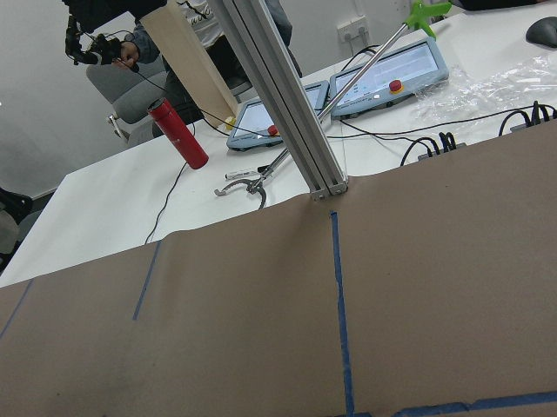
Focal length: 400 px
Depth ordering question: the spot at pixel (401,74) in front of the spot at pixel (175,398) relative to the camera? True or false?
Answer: False
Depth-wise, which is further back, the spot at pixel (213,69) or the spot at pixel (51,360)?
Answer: The spot at pixel (213,69)
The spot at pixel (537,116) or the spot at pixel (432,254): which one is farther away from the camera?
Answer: The spot at pixel (537,116)
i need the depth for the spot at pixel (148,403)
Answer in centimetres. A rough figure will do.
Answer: 60 centimetres
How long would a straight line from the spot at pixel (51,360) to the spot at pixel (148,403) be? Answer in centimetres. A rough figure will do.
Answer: 29 centimetres
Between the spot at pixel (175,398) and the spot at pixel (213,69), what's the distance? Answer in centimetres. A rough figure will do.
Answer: 101 centimetres
